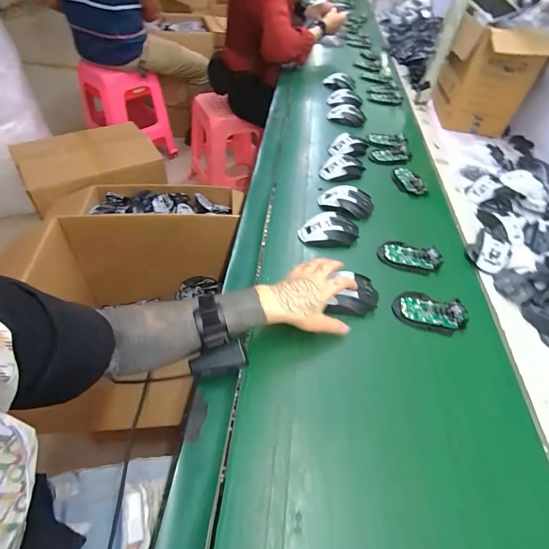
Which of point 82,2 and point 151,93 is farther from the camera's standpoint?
point 151,93

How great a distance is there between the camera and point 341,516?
0.611 m

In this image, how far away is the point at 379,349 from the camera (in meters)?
0.705

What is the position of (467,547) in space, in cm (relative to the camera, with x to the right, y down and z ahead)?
(29.3, 41.5, 53.2)

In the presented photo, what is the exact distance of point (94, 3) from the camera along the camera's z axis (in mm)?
1469

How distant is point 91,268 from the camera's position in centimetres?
93.0

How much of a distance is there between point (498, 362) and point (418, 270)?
0.213 meters

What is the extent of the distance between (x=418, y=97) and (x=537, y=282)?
0.845 meters

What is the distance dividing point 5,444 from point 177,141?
2385 mm

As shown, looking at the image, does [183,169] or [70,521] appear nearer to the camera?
[70,521]

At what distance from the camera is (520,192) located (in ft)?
2.597

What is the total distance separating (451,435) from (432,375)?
105 millimetres

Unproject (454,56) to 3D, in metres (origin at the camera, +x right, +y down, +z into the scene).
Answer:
(0.540, -0.656, 1.052)

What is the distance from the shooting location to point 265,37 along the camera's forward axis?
128.1cm

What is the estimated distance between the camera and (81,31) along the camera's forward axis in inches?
63.38

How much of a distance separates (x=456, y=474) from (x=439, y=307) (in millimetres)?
289

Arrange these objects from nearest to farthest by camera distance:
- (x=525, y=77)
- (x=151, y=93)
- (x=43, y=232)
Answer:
1. (x=43, y=232)
2. (x=525, y=77)
3. (x=151, y=93)

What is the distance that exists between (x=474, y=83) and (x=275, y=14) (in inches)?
27.65

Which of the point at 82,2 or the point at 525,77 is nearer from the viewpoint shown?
the point at 525,77

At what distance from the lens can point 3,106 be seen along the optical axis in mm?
1385

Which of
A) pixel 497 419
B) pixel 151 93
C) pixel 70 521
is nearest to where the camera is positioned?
pixel 70 521

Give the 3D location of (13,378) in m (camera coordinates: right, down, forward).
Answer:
(-0.184, 0.073, 0.247)

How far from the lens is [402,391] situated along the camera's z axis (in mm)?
681
